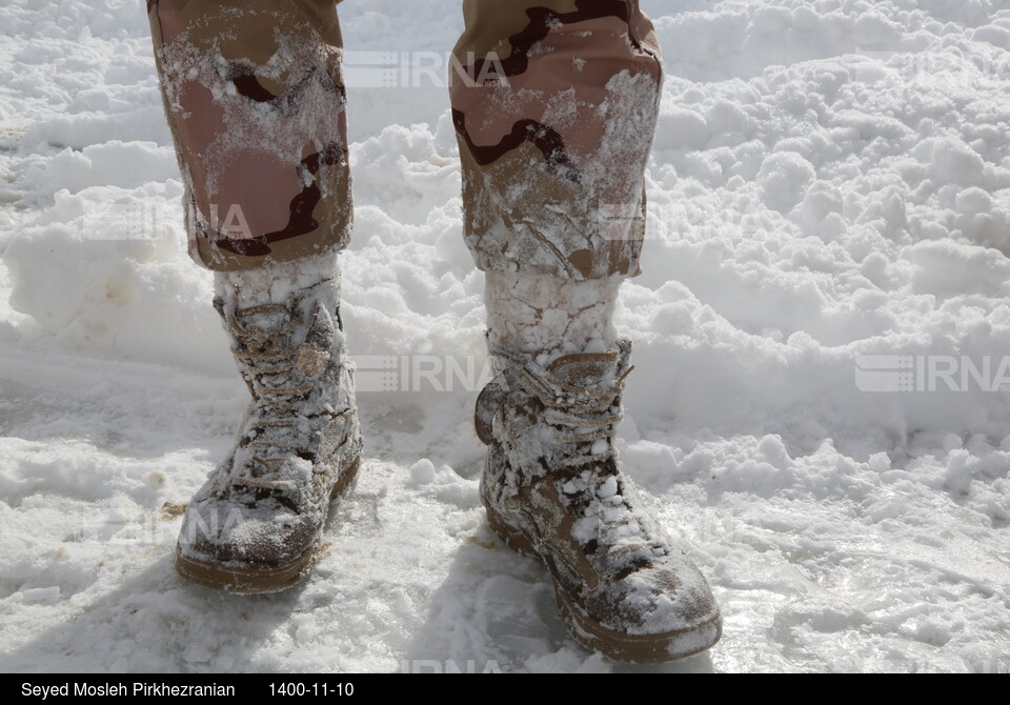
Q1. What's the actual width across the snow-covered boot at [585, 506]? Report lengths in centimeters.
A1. About 12.2 centimeters.

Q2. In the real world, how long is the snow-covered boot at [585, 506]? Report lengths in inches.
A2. About 12.7 inches.

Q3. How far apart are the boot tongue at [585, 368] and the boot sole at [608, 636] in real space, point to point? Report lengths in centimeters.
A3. About 23.6 centimeters.

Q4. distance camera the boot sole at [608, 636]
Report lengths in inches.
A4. About 41.8 inches.

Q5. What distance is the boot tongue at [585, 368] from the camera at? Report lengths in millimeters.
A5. About 1127 millimeters.

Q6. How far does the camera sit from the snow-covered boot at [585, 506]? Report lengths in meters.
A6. About 1.136 meters.

